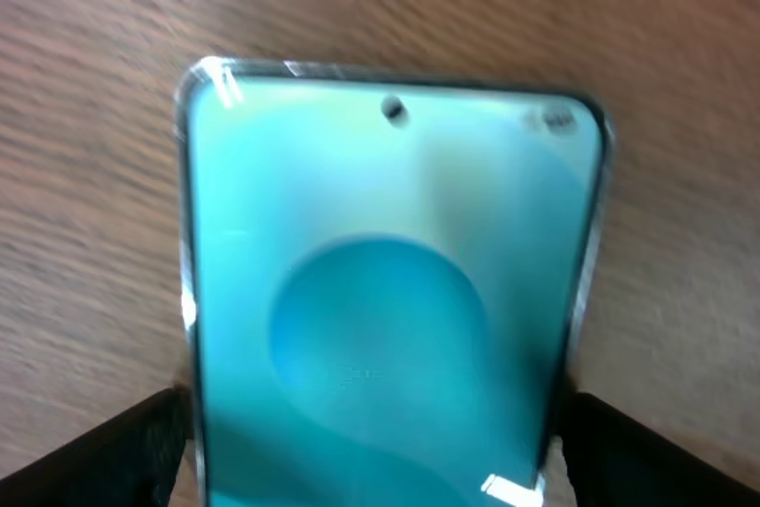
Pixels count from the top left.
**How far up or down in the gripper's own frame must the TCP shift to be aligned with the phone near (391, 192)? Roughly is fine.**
up 5 centimetres

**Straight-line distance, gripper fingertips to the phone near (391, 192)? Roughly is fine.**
5 centimetres

